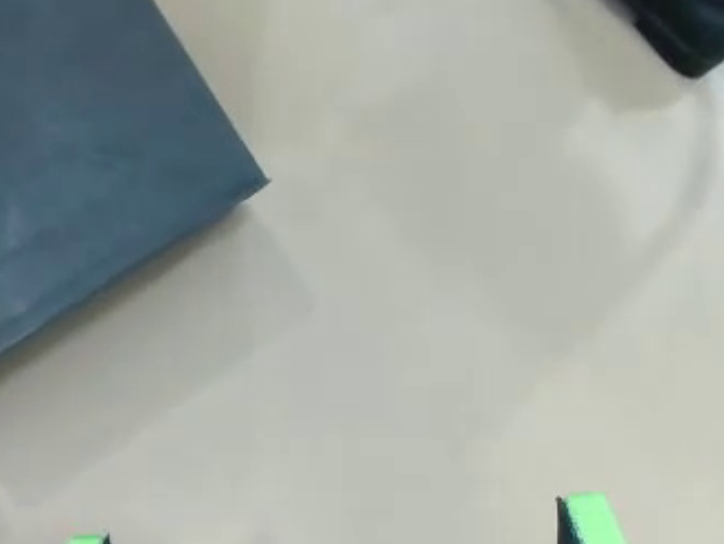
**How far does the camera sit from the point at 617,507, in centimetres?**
49.7 cm.

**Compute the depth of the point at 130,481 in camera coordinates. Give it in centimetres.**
42.6 cm.

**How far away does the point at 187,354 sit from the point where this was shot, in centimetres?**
46.1 cm.

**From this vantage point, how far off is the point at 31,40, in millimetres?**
401 mm.

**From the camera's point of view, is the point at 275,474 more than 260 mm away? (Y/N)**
Y.

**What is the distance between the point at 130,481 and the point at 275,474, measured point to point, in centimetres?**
8.4 cm.

